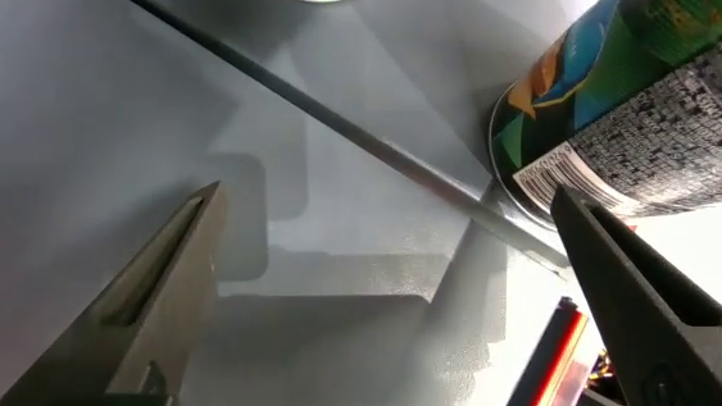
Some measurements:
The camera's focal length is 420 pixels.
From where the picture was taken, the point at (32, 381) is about 6.6 cm away.
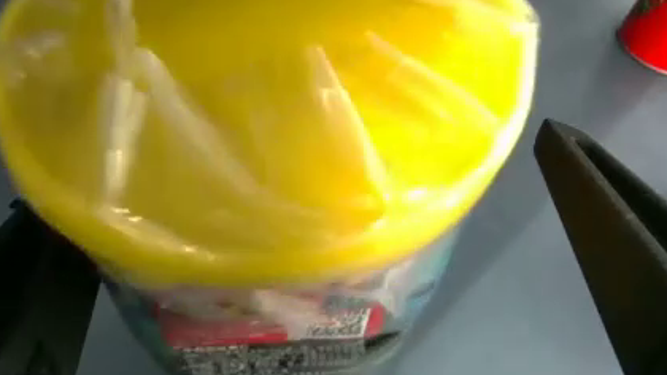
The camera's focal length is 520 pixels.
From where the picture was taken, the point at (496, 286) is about 27.3 cm away.
